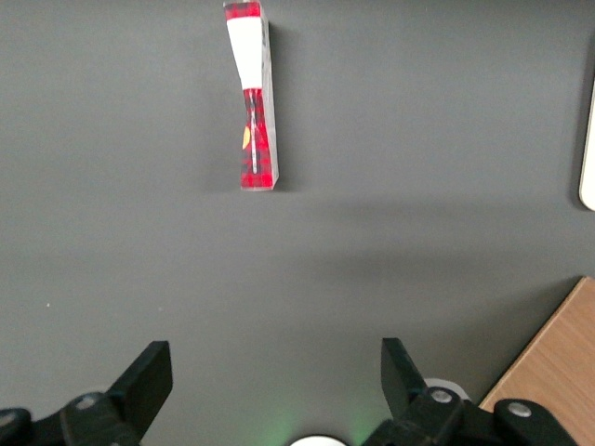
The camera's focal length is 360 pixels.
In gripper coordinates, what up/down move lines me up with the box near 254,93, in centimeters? Up 16.2 cm
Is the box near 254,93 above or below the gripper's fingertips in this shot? Above
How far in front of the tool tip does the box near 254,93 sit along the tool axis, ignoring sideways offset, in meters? 0.276 m
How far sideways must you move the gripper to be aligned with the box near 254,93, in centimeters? Left 3.8 cm
